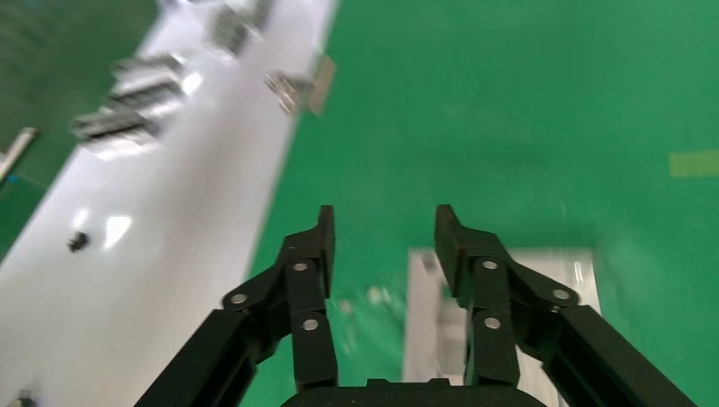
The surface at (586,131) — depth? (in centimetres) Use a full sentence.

Relative to the camera, the surface at (586,131) sits at a depth of 27.7 centimetres.

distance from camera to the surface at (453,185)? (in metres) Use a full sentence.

From where the picture was taken, the surface at (453,185) is about 0.281 metres away.

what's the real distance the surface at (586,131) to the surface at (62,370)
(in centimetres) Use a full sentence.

The surface at (586,131) and the surface at (62,370) sit about 57.2 centimetres from each other.

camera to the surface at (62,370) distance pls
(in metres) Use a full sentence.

Along the camera's viewing axis, the surface at (62,370) is 0.407 metres out.

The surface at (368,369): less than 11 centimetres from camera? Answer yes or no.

No.

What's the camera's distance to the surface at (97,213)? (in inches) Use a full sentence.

The distance between the lens and the surface at (97,213) is 20.0 inches.

